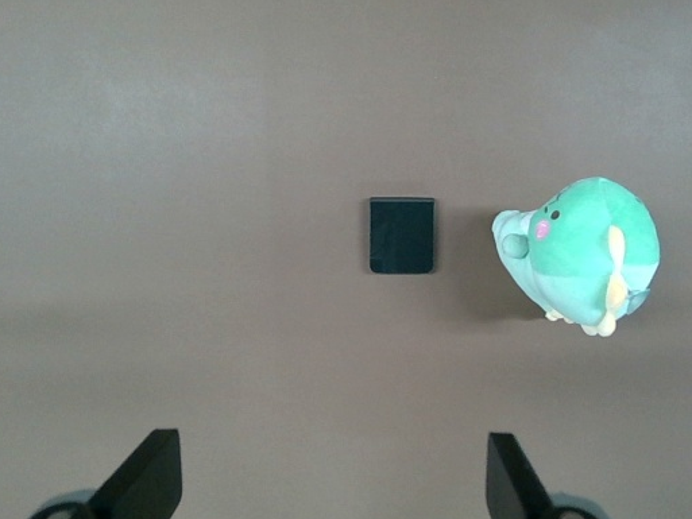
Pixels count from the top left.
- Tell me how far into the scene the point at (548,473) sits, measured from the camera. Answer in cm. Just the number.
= 62.4
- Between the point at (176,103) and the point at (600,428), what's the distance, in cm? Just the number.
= 62.1
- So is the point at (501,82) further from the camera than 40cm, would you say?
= yes
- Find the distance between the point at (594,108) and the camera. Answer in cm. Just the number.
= 55.4
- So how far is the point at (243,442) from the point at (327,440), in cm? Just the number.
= 10.2
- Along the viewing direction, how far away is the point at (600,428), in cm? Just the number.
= 61.0
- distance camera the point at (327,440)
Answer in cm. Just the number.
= 63.6
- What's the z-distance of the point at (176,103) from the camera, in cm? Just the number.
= 58.5
